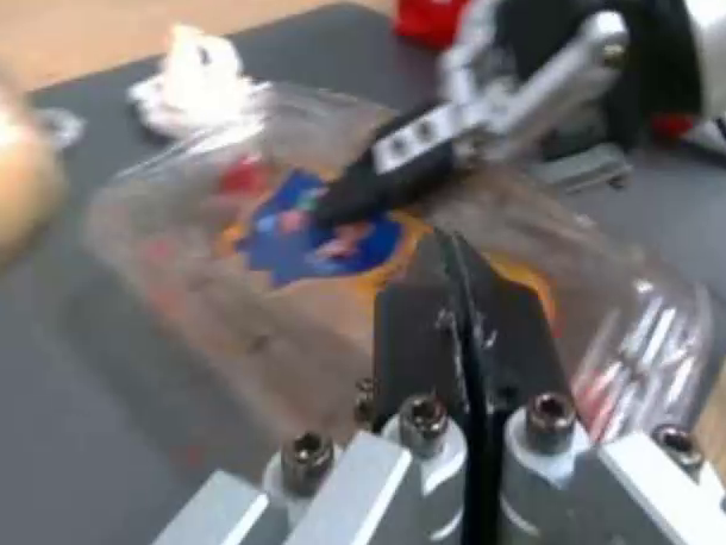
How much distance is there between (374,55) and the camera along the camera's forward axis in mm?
452

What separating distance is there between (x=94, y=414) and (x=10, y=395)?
0.104 feet

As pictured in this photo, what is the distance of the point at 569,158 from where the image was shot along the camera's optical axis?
21.4 cm

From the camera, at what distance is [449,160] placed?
0.641 feet

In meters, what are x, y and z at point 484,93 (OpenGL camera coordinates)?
(0.039, 0.043, -0.182)

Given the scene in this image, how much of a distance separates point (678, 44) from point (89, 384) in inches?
8.40

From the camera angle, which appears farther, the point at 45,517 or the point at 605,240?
the point at 605,240

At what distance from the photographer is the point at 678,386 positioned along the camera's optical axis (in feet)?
0.710

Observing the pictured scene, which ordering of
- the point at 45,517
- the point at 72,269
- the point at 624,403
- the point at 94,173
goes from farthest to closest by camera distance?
the point at 94,173
the point at 72,269
the point at 624,403
the point at 45,517

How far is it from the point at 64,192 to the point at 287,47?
0.208 m

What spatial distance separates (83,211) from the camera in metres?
0.285

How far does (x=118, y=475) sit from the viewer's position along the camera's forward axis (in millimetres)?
186

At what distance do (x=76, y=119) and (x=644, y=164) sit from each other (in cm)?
32.9

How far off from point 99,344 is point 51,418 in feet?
0.100

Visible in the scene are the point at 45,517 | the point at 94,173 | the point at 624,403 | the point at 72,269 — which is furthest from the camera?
the point at 94,173

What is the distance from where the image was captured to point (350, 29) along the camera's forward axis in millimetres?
492

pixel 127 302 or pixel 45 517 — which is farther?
pixel 127 302

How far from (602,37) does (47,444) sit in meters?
0.194

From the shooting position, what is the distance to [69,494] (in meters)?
0.180

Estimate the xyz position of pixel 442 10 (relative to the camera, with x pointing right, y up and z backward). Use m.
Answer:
(0.061, 0.149, -0.436)

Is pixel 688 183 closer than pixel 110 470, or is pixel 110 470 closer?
pixel 110 470

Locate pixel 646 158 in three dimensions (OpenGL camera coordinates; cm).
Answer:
(17.5, 5.3, -34.6)

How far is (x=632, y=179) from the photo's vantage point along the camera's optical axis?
32.9 centimetres
